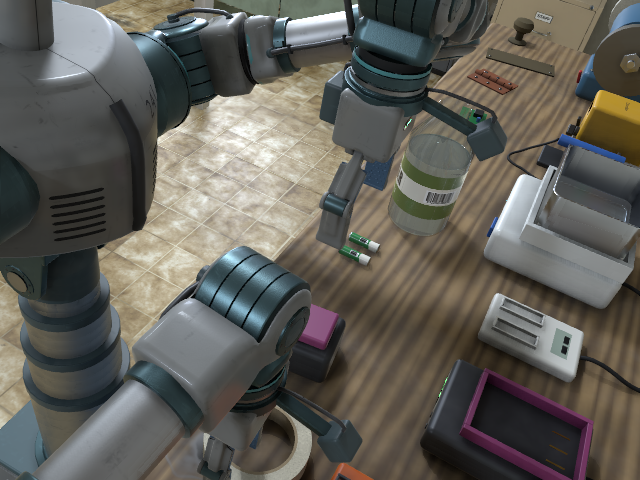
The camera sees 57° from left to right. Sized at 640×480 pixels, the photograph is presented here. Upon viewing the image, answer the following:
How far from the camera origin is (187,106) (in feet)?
2.43

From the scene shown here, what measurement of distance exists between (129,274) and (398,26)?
172.0 cm

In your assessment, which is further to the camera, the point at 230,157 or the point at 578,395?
the point at 230,157

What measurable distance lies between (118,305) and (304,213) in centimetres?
82.8

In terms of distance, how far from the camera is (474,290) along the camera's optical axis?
85.9cm

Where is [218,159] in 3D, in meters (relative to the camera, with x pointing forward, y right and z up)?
(2.542, -0.442, 0.351)

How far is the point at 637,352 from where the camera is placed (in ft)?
2.69

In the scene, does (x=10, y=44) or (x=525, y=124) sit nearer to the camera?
(x=10, y=44)

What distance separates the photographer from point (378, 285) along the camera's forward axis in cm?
83.4

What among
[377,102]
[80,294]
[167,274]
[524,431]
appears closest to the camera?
[377,102]

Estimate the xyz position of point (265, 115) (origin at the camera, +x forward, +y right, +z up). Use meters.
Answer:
(2.880, -0.269, 0.615)

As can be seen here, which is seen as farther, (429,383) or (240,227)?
(240,227)

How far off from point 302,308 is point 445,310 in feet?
1.53

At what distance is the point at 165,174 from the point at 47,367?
5.380 feet

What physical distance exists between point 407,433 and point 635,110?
84.6 cm

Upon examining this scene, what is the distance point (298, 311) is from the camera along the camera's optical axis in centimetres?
39.1

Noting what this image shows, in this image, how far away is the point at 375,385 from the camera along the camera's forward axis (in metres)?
0.71

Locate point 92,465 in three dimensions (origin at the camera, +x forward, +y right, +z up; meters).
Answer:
(0.311, -0.121, -0.120)

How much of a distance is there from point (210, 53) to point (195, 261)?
1376mm

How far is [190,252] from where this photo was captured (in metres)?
2.09

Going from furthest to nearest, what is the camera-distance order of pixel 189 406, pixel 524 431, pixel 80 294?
1. pixel 80 294
2. pixel 524 431
3. pixel 189 406

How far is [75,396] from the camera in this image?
0.90 metres

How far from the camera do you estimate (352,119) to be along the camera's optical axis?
18.23 inches
